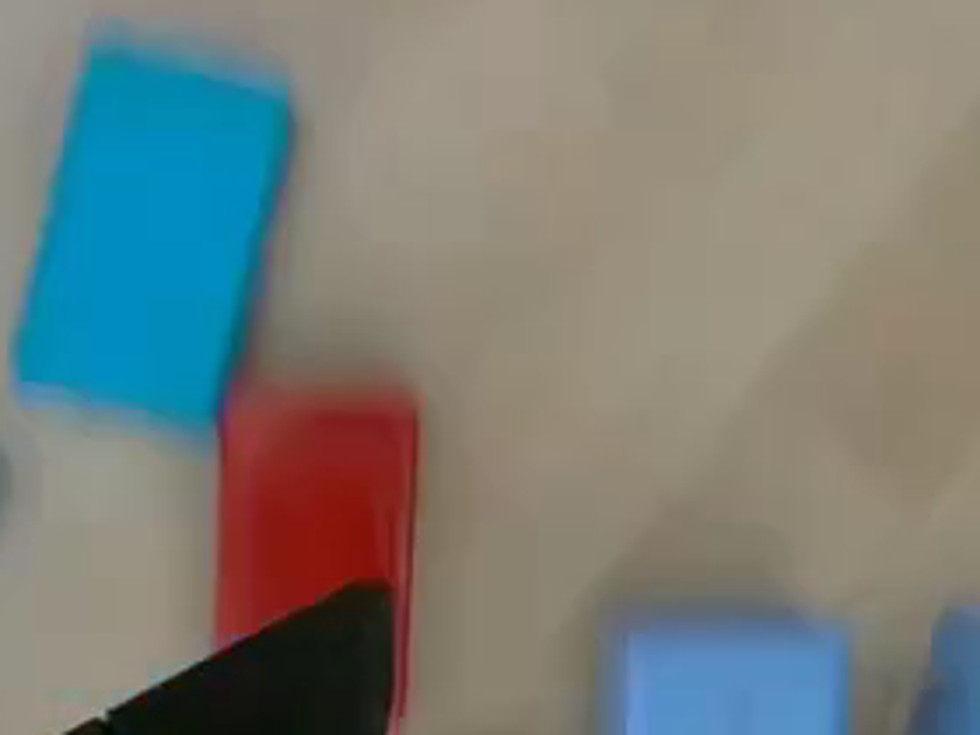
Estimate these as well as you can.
So how long's the light-blue rectangular plug block near (180, 127)?
approximately 6.2 cm

Does the light-blue rectangular plug block near (180, 127) fit in 8.3 cm of space side to side?
yes

How far is the light-blue rectangular plug block near (180, 127) from where the picture was taken?
approximately 19.5 cm

